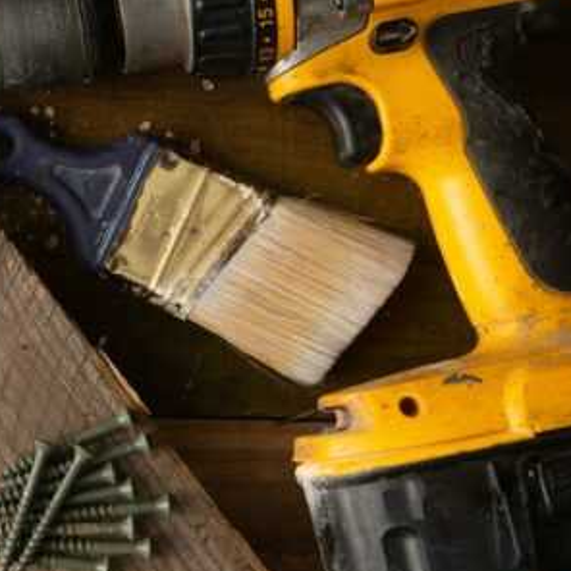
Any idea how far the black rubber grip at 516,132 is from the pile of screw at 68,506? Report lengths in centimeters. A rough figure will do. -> 18
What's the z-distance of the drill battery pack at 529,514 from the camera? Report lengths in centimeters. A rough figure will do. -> 58
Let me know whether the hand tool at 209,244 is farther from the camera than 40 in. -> No.
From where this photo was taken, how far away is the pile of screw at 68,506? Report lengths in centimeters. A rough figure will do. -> 61
